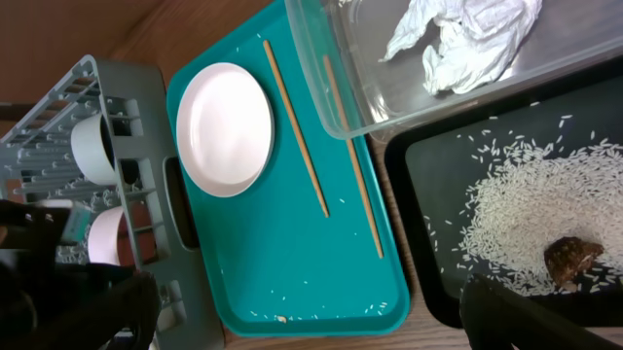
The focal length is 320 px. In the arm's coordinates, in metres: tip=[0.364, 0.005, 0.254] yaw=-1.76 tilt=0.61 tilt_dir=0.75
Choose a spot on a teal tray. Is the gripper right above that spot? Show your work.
Teal tray: at (295, 266)
Going straight down, the gripper lands at: (436, 190)
Error right in the image ≈ -0.171 m
Error up in the image ≈ -0.115 m
Image right, in the arm's axes = (cos(yaw), sin(yaw)) = (cos(-1.76), sin(-1.76)) = (-0.188, -0.982)
Image up, in the arm's axes = (-sin(yaw), cos(yaw)) = (0.982, -0.188)
Move = error right · image right + error up · image up = -0.171 · (-0.188, -0.982) + (-0.115) · (0.982, -0.188) = (-0.081, 0.190) m
Target = tip + move = (0.364, 0.005) + (-0.081, 0.190) = (0.283, 0.195) m
Distance to move = √((-0.081)² + 0.190²) = 0.207 m
Lined up (within 0.02 m)? 0.207 ≥ 0.02, so no
